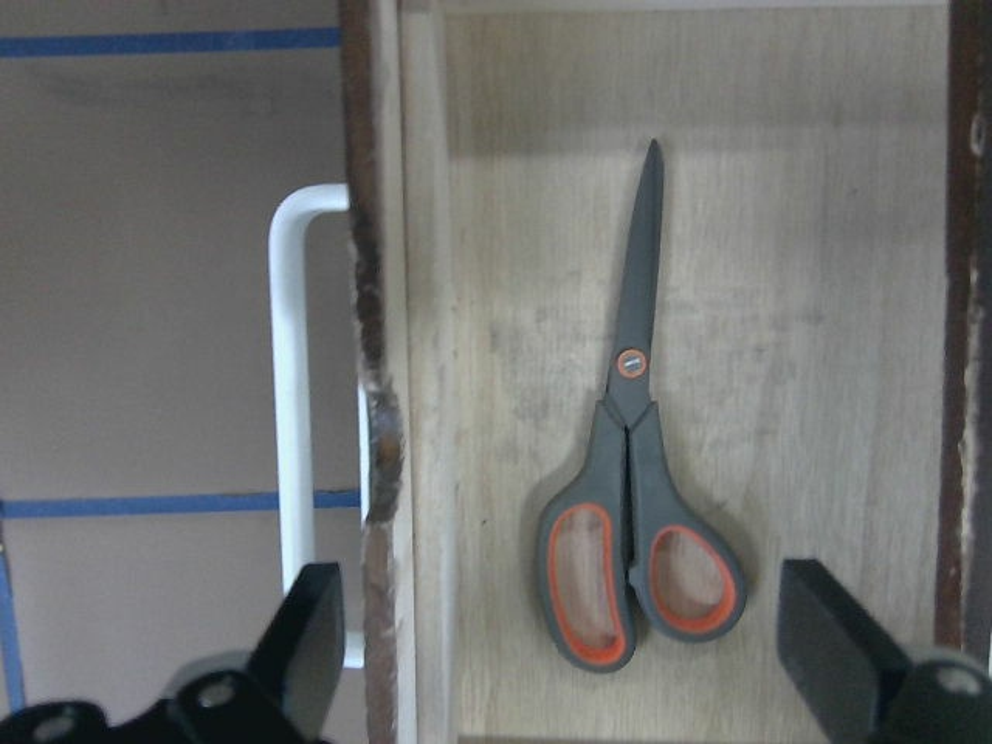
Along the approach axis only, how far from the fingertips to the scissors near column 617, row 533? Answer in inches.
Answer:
~4.0 inches.
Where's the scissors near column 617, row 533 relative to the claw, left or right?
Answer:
Right.
